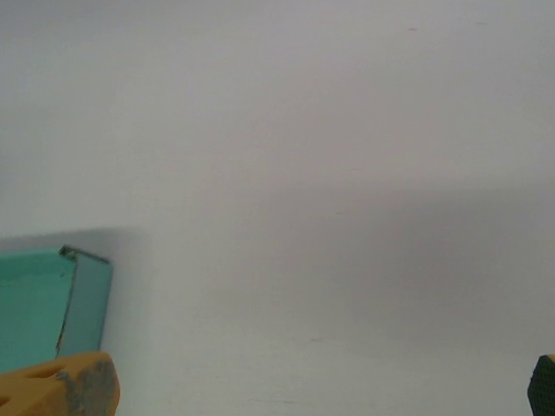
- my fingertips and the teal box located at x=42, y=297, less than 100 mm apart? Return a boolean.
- false
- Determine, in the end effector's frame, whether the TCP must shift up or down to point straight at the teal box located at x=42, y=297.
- down
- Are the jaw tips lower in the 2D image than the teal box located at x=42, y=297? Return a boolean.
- true
